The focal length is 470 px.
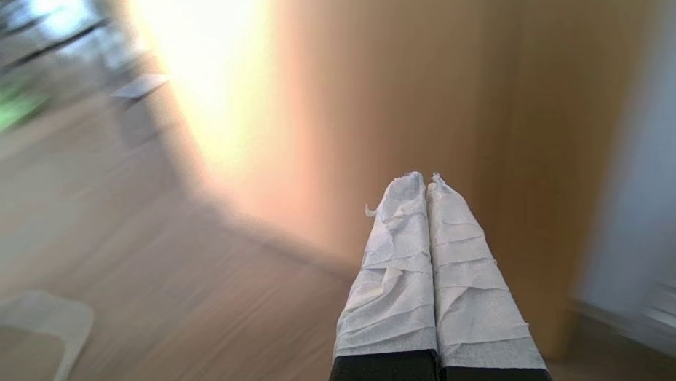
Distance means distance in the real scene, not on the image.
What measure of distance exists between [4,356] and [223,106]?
2.304ft

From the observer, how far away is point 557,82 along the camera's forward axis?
0.521 m

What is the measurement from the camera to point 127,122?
1.656 m

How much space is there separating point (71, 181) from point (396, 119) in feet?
3.815

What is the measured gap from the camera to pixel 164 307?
105.8cm

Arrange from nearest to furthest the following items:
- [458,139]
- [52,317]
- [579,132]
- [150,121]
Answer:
[579,132] < [458,139] < [52,317] < [150,121]

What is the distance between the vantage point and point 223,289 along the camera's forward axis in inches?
42.03

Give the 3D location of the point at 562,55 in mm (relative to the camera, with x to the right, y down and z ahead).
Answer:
(243, -147, 500)

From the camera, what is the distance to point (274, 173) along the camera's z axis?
1046mm

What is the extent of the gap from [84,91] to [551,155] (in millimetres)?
1822

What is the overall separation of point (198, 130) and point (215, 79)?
0.230 metres

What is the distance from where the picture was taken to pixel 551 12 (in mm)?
484

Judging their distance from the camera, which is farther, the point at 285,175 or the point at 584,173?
the point at 285,175

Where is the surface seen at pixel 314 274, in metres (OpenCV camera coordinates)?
(-0.051, 0.186, 1.051)

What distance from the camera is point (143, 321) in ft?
3.417

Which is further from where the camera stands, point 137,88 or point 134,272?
point 137,88

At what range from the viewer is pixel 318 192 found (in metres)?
0.975

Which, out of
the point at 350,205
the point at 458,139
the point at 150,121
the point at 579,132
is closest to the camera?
the point at 579,132

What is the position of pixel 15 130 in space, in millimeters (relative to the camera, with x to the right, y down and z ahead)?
(-1136, -211, 1766)

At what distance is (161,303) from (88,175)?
61.1 cm

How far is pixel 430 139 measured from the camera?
69.1 cm

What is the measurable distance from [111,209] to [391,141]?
934 millimetres

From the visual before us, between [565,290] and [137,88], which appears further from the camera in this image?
[137,88]
